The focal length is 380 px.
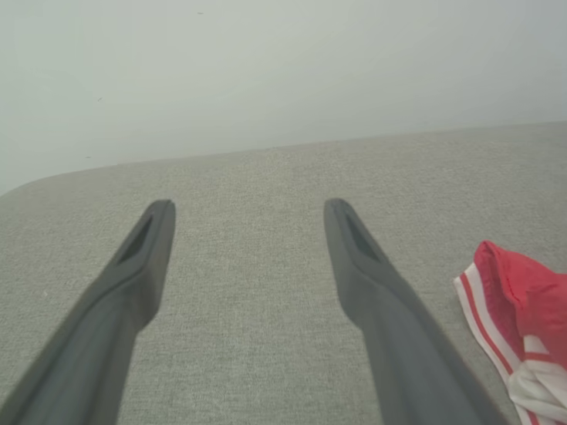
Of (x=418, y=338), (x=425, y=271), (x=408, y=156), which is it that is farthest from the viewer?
(x=408, y=156)

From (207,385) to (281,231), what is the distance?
14.3cm

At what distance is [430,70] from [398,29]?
94mm

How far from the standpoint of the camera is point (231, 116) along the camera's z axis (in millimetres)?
693

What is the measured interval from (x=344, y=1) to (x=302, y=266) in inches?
19.00

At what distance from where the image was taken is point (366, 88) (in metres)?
0.67

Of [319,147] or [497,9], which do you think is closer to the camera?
[319,147]

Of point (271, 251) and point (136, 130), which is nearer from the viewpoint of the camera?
point (271, 251)

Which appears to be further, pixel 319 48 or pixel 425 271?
pixel 319 48

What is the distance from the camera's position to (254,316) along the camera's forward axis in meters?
0.26

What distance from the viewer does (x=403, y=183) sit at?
1.240ft

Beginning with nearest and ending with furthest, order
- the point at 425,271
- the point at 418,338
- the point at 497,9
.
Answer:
the point at 418,338 → the point at 425,271 → the point at 497,9

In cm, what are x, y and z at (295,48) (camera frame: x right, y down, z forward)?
(2.1, -27.8, 62.3)

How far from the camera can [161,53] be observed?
0.62m

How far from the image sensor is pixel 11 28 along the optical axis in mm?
590

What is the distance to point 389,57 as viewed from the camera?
635mm

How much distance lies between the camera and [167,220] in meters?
0.10

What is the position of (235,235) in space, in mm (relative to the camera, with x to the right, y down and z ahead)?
(-42, 20, 333)

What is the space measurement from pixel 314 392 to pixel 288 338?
0.04m

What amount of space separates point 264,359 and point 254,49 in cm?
53.5

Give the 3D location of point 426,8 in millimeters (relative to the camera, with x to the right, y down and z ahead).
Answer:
(231, -330, 592)

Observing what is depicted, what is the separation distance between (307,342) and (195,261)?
0.12m

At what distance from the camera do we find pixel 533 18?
0.60 meters
